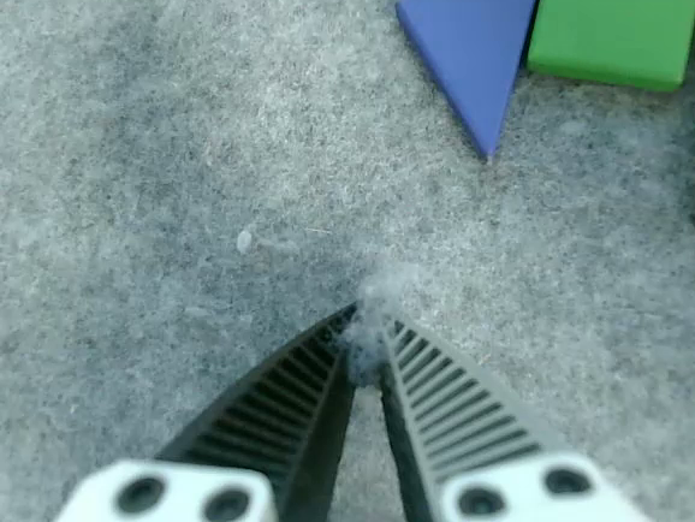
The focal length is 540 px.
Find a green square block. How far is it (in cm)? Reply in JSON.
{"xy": [618, 4], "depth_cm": 12.8}
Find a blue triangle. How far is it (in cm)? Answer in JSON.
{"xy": [465, 19], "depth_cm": 13.5}
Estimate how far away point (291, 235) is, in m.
0.145
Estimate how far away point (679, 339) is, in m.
0.123
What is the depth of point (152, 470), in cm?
7.3
